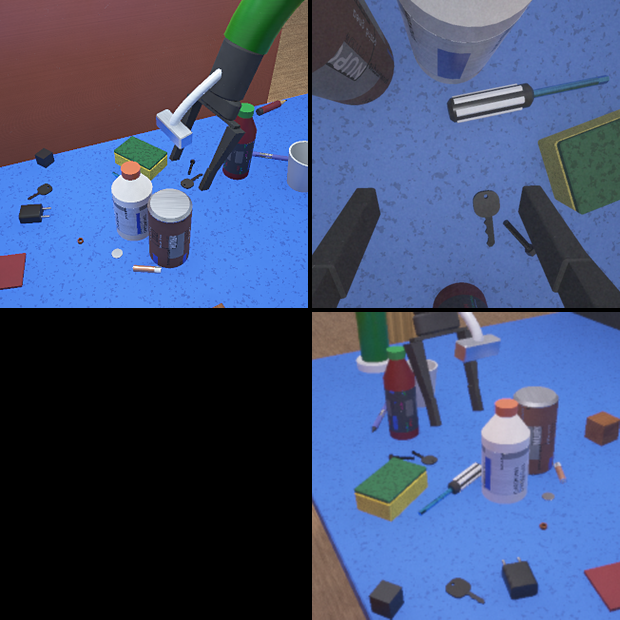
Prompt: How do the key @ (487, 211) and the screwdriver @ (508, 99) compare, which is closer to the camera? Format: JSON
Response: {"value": "screwdriver"}

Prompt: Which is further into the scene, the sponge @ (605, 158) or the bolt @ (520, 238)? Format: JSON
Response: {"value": "bolt"}

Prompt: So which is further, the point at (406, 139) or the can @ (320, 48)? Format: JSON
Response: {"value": "point at (406, 139)"}

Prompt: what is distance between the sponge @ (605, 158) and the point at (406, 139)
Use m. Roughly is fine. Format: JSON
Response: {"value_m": 0.16}

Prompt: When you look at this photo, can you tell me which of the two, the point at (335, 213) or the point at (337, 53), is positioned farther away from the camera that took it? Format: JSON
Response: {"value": "point at (335, 213)"}

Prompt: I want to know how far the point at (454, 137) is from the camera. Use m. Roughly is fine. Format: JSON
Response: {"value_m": 0.18}

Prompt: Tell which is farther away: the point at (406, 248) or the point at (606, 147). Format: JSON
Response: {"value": "point at (406, 248)"}

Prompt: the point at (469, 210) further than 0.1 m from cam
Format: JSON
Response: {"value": true}

